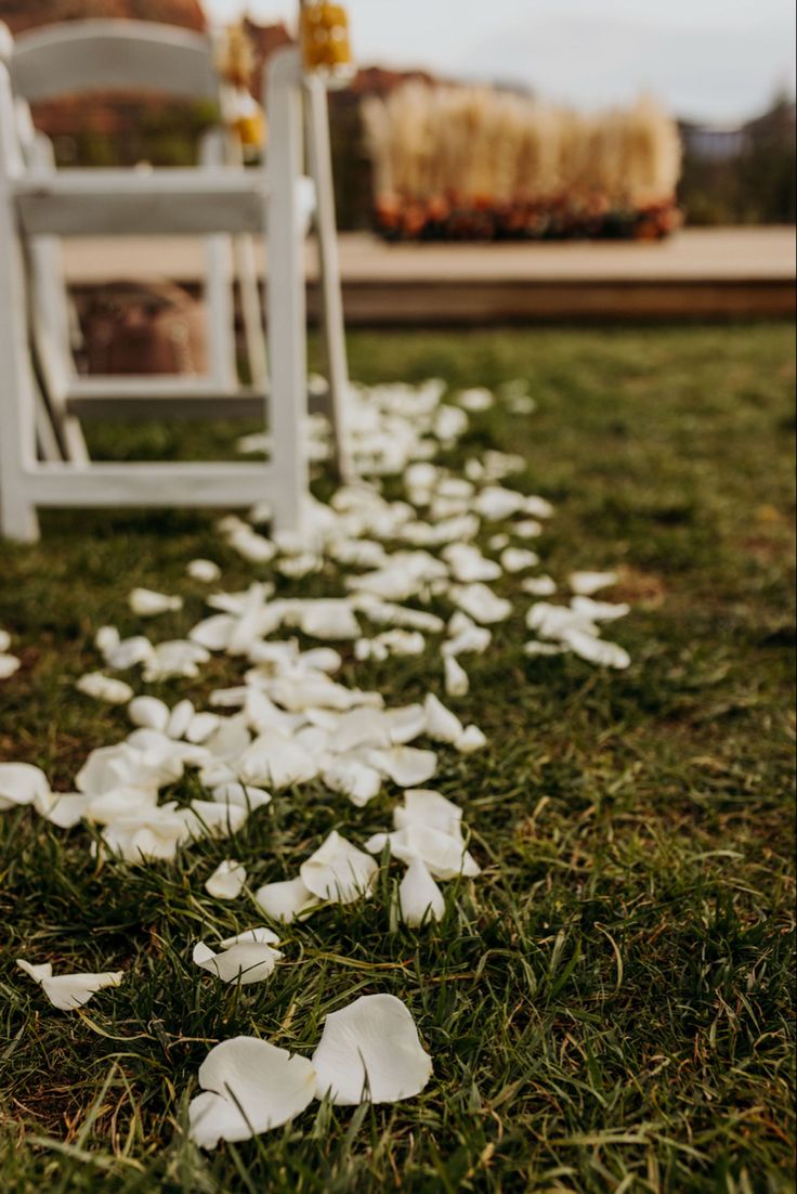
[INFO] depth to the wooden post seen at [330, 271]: 3.0 m
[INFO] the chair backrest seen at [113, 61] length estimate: 0.4 m
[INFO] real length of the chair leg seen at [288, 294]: 0.8 m
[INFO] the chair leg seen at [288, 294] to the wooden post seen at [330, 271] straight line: 0.3 m
